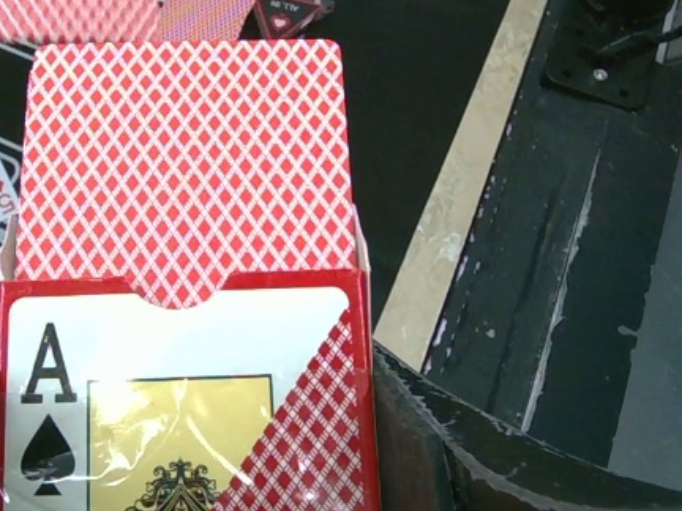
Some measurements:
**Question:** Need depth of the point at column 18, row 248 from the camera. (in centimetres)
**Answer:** About 11.3 centimetres

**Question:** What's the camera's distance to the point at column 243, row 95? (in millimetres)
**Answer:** About 129 millimetres

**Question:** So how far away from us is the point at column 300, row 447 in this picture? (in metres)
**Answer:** About 0.111 metres

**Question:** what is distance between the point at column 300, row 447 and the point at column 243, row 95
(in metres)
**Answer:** About 0.066 metres

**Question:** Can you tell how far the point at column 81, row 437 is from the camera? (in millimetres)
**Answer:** About 105 millimetres

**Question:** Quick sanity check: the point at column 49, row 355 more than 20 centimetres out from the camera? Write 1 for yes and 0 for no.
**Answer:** 0

